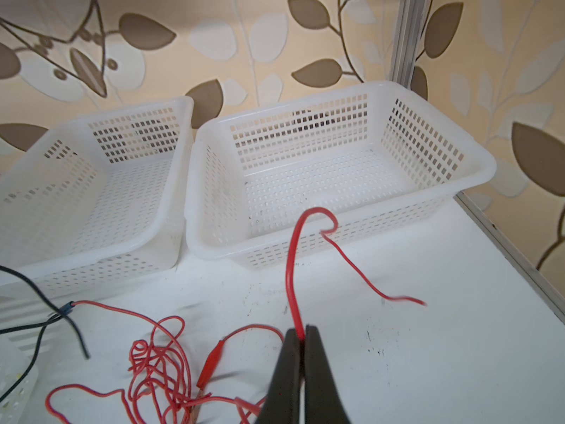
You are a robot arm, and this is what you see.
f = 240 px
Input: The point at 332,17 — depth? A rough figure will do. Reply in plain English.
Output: 17 in or so.
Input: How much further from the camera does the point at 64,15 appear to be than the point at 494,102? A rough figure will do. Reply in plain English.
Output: Close to 3 in.
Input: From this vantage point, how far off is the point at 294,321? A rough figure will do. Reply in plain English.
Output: I'd say 4 in.
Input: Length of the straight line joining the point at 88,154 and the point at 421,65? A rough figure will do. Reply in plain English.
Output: Estimated: 27 in.
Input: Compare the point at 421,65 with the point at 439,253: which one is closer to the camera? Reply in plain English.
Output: The point at 439,253 is nearer.
